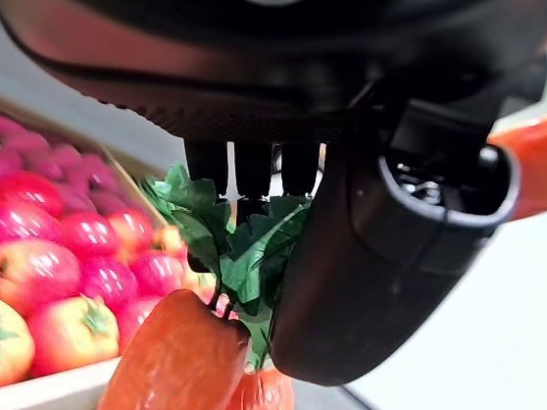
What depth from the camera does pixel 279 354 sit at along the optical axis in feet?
0.295

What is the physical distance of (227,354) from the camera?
94 mm

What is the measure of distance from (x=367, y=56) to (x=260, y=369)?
0.356ft

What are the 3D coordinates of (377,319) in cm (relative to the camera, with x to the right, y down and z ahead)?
(2.4, 2.7, 6.7)

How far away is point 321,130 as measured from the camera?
71 millimetres

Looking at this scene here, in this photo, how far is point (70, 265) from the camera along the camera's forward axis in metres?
0.300

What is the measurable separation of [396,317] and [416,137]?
0.040 metres

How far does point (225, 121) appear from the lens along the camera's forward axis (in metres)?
0.076

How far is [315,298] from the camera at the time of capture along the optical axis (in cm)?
7.2

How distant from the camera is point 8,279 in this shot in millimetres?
261

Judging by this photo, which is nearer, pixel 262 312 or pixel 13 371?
pixel 262 312

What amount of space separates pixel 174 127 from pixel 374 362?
8.3 centimetres

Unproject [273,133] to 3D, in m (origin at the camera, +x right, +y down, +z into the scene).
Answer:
(0.000, -0.019, 0.079)

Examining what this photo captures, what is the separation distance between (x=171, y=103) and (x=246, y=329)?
0.075 metres

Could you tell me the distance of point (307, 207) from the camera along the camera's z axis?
102 millimetres

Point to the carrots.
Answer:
(174, 374)

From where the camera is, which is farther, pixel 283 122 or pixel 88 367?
pixel 88 367
